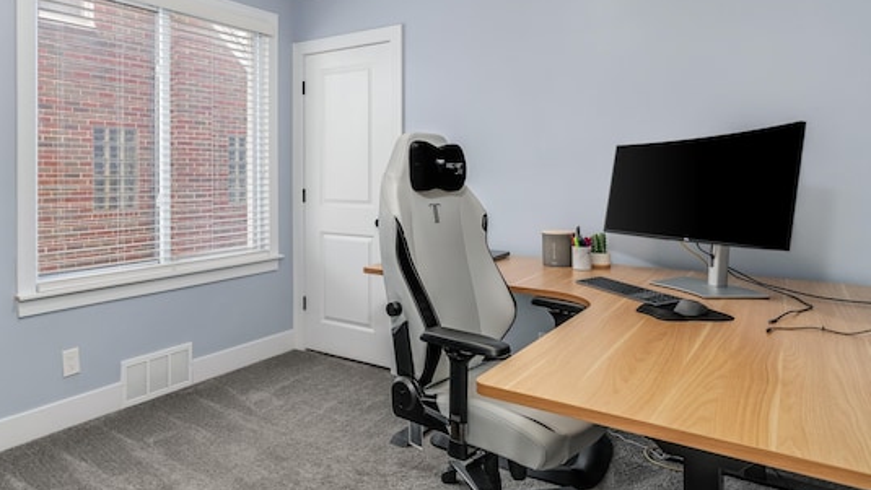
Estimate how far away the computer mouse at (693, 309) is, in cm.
181.3
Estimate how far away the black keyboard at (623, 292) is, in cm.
217.3
